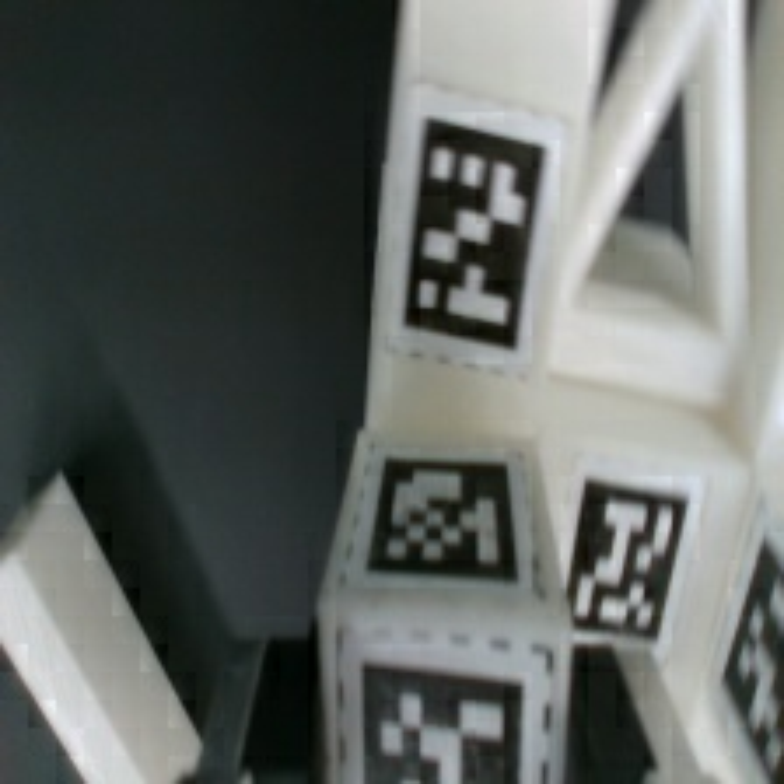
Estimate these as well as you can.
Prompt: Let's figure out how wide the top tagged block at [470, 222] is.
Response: 4 centimetres

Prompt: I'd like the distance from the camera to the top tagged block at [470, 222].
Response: 12 centimetres

